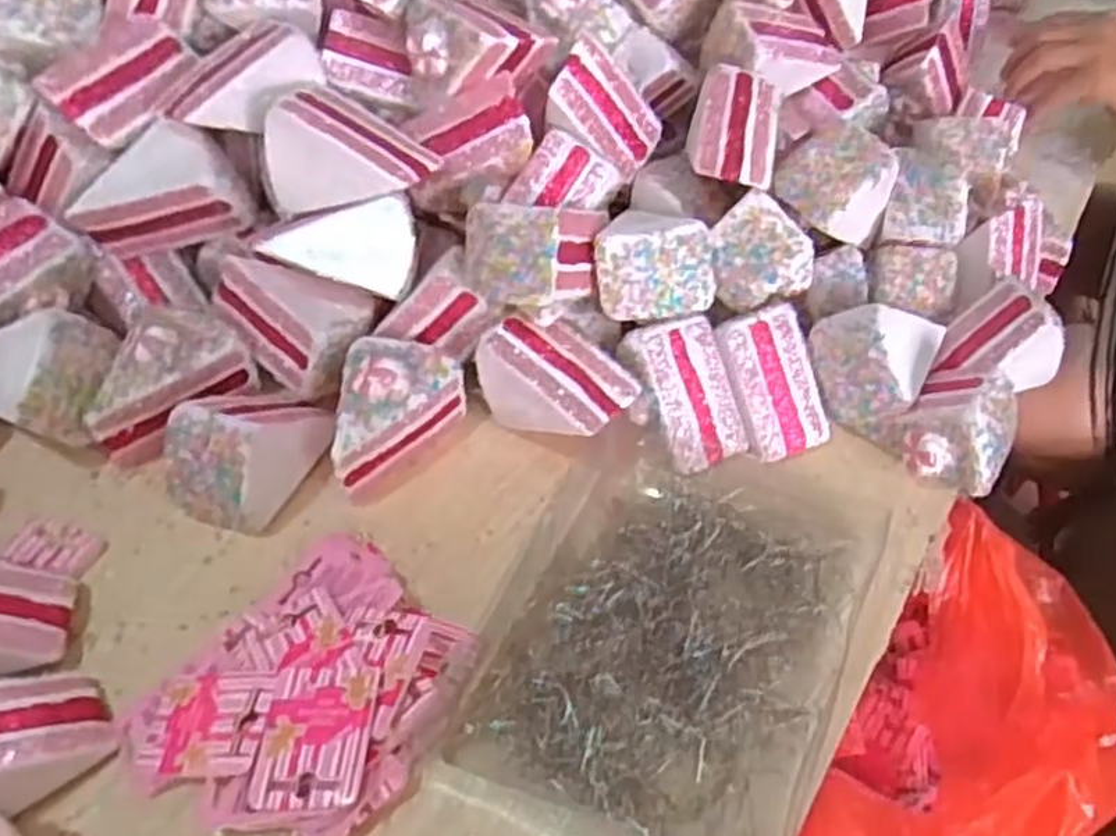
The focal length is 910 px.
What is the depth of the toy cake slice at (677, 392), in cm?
55.4
